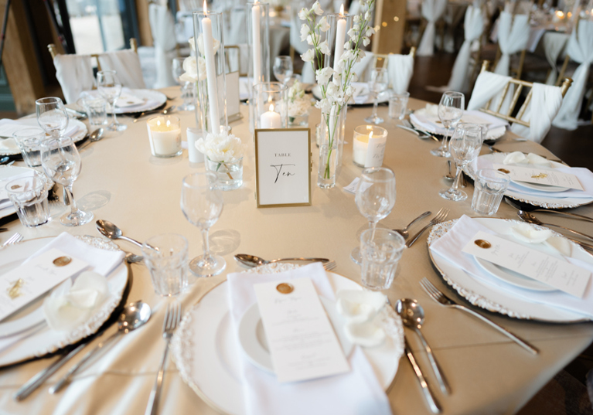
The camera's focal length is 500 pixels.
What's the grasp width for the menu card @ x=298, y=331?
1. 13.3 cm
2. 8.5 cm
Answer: 2.
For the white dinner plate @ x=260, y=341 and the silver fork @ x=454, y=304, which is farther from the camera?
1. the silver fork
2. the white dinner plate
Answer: 1.
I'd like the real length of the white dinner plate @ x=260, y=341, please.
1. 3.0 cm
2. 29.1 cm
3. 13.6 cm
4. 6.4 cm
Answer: 3.
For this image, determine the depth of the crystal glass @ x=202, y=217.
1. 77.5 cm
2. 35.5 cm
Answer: 1.
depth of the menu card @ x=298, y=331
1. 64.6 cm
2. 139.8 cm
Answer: 1.
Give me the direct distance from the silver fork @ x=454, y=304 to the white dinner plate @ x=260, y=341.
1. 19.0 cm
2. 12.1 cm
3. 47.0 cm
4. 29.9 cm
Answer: 4.
